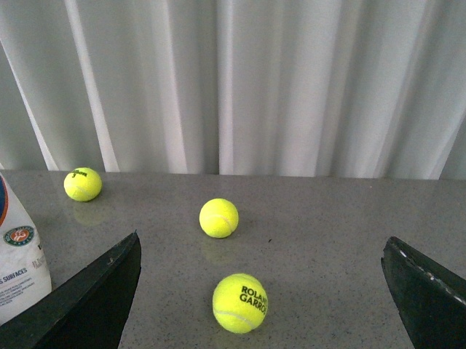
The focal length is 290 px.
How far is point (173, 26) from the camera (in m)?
0.530
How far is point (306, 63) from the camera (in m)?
0.574
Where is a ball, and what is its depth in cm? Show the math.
Location: (240, 302)
Endpoints: (212, 303), (267, 303)
Span in pixels = 267 - 212 = 55 px
True span: about 6.6 cm
Depth = focal length * true span / span in pixels = 290 * 6.6 / 55 = 34.8 cm
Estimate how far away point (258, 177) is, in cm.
70.2
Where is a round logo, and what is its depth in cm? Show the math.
Location: (18, 236)
Endpoints: (18, 227), (18, 246)
Span in pixels = 246 - 227 = 19 px
True span: about 2.1 cm
Depth = focal length * true span / span in pixels = 290 * 2.1 / 19 = 32.1 cm
